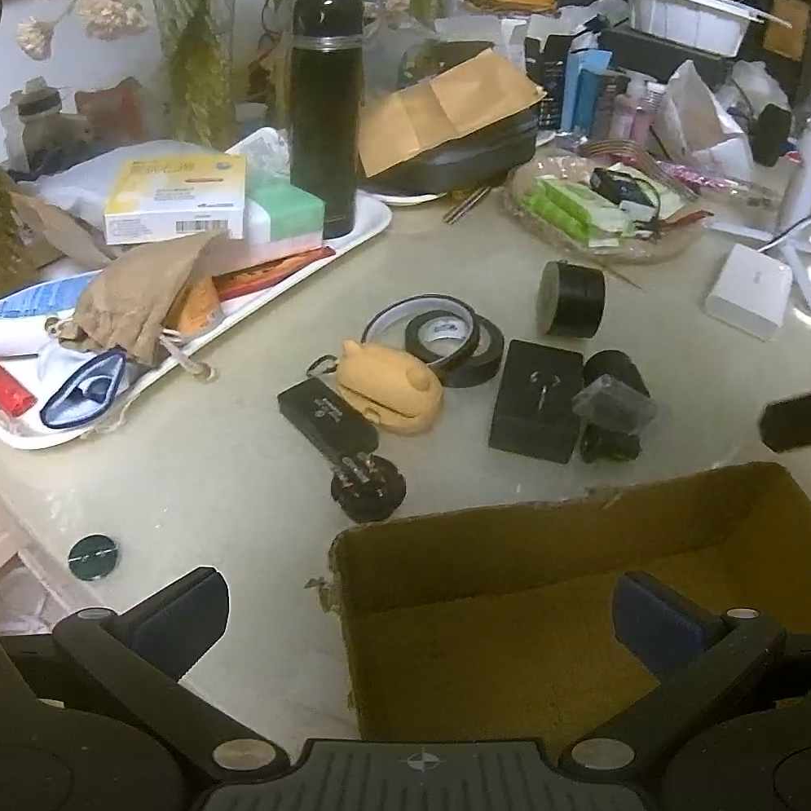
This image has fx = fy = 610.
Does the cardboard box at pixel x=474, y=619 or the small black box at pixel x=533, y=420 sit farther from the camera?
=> the small black box
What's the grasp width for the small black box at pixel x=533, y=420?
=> about 4.6 cm
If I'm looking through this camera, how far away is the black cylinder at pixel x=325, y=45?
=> about 43.3 cm
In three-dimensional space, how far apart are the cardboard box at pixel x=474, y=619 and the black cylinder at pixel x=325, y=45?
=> about 45.8 cm
